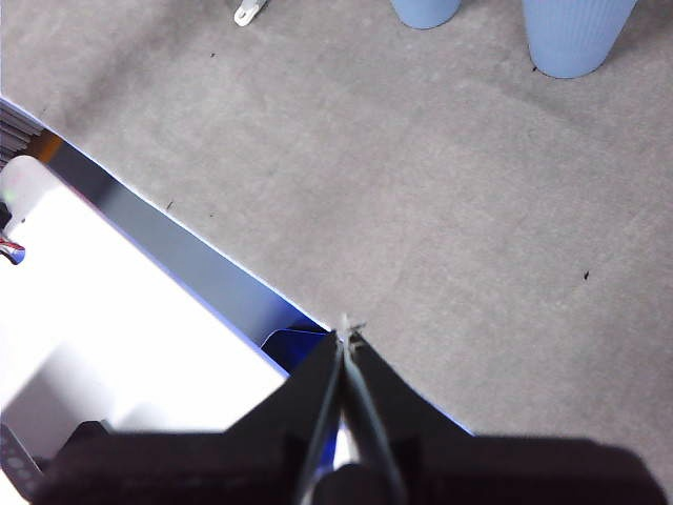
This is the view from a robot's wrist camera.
[INFO] distance camera to pixel (412,62): 401 millimetres.
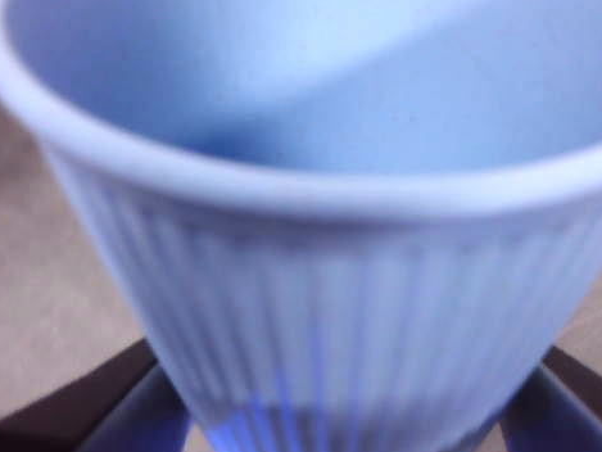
[INFO] distance camera to the cup at (351,293): 51 millimetres.
